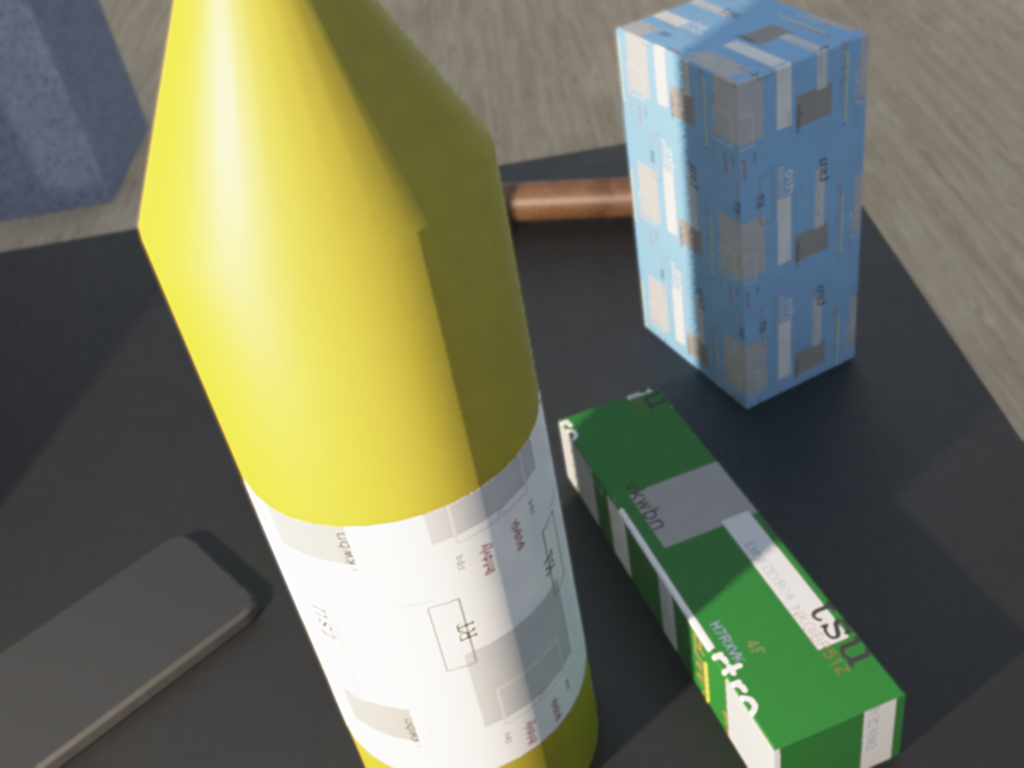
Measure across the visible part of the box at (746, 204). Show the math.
Physical size: about 11.0 cm
Edge pixels: (633, 204), (860, 204)
Apparent size = 860 - 633 = 227 px
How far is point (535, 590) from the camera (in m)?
0.317
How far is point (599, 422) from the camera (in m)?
0.478
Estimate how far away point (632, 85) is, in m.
0.496
